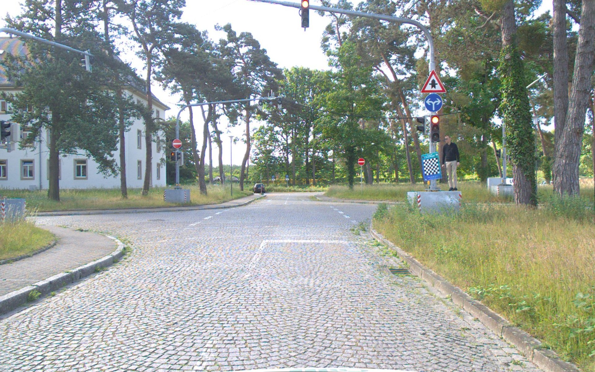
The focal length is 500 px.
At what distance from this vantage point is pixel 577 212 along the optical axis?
13.0m

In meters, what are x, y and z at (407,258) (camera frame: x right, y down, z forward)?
(2.13, 1.47, 10.18)

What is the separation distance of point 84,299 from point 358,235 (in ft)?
30.4

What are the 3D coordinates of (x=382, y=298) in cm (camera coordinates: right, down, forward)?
(108, 149, 677)

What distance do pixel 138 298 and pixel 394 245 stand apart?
6.72 meters

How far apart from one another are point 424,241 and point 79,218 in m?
17.8

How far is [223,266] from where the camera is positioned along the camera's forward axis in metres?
9.22

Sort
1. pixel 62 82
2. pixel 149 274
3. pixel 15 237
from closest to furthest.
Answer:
pixel 149 274 → pixel 15 237 → pixel 62 82

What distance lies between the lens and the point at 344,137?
46589 mm

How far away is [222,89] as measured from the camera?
37.9 m

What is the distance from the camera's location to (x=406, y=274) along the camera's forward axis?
919cm

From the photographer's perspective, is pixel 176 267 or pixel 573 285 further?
pixel 176 267

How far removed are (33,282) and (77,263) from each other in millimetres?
1891

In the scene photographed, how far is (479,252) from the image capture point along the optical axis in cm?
791

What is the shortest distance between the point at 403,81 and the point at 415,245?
36.7 m

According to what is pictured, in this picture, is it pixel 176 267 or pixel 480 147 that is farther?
pixel 480 147

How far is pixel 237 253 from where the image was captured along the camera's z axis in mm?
10877

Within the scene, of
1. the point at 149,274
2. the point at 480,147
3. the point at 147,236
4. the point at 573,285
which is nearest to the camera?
the point at 573,285

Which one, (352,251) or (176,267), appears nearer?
(176,267)

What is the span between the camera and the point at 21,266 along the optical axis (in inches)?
363

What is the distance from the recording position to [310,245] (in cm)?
1222

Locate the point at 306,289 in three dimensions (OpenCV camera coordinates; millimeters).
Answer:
(64, 1445, 7155)

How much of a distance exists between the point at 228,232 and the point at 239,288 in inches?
343
